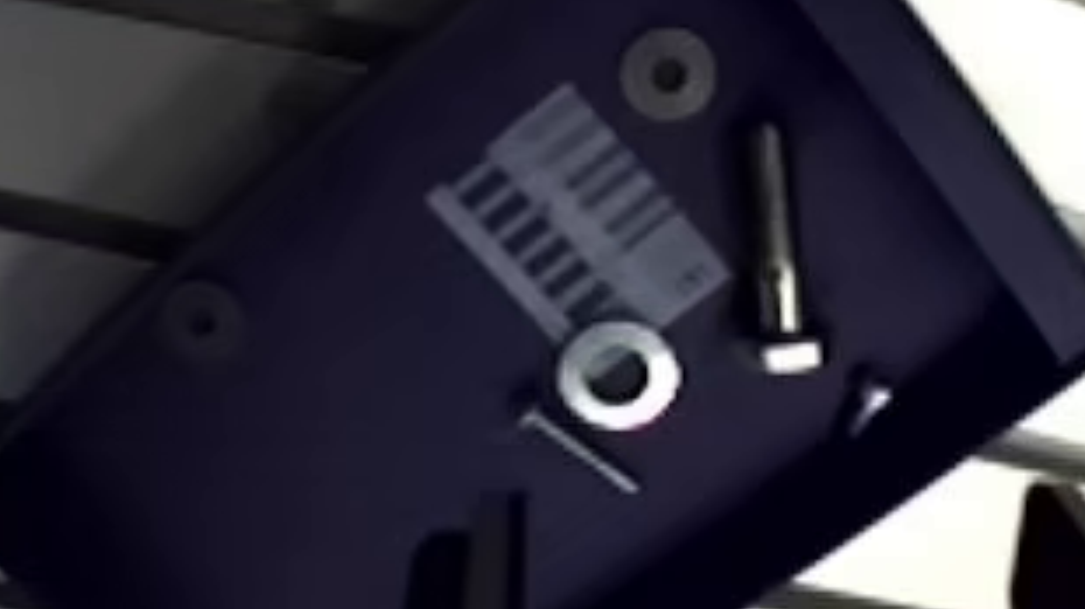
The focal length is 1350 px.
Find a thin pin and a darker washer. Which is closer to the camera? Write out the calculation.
Thin pin: pixel (582, 446), depth ≈ 27.3 cm
Darker washer: pixel (666, 71), depth ≈ 24.2 cm
Depths: 24.2 < 27.3
Answer: darker washer
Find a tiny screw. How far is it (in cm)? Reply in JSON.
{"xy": [869, 407], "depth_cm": 26.7}
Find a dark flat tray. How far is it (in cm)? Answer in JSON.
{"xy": [295, 470], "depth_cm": 28.2}
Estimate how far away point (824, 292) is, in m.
0.260
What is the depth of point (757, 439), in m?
0.275
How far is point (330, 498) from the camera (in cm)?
28.6
